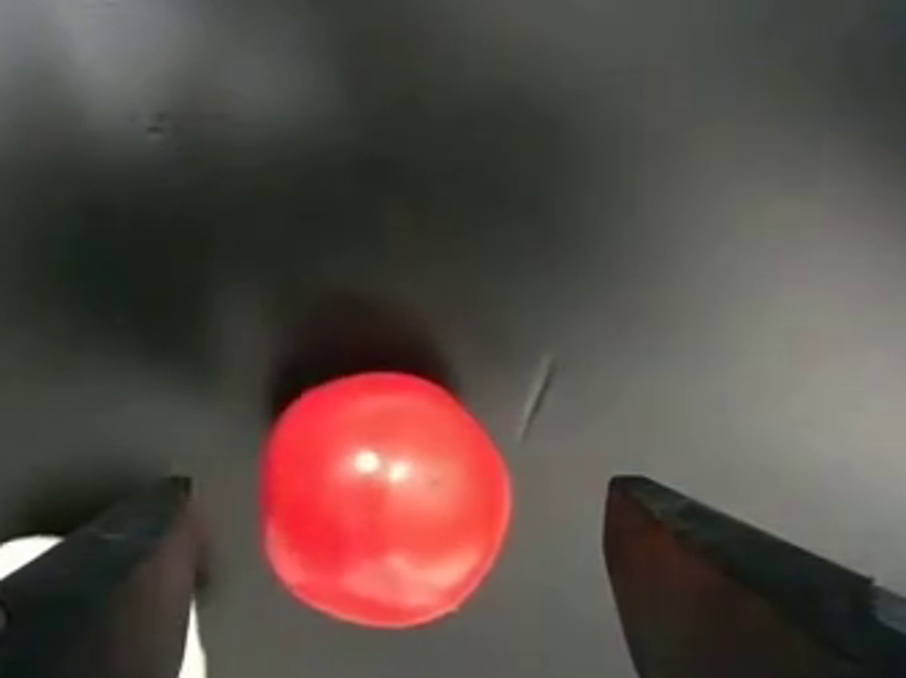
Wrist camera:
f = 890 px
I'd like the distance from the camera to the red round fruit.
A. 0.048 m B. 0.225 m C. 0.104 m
C. 0.104 m
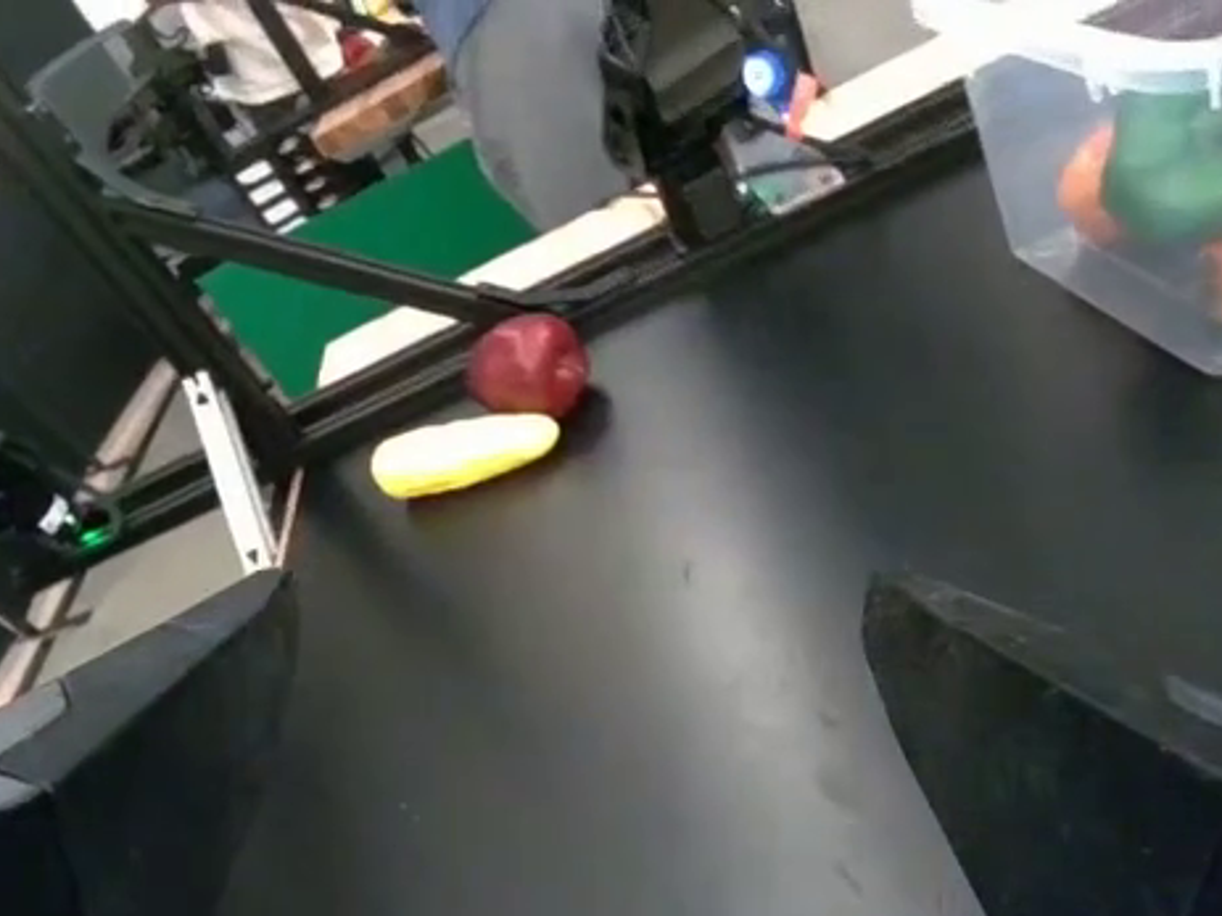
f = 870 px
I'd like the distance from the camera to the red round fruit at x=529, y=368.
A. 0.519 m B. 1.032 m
A. 0.519 m
